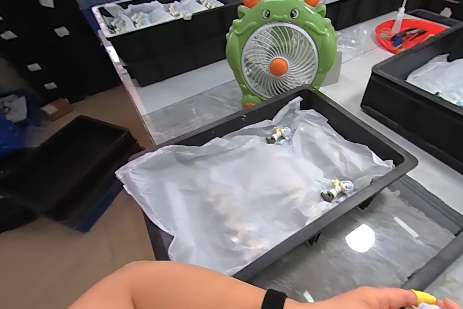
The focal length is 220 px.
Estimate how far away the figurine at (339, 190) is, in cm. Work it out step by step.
Endpoints: (320, 196), (353, 183)
Physical size ≈ 7.0 cm
Apparent size = √((353 − 320)² + (196 − 183)²) = 35 px
Depth = focal length × physical size / apparent size = 220 × 7.0 / 35 = 44.0 cm
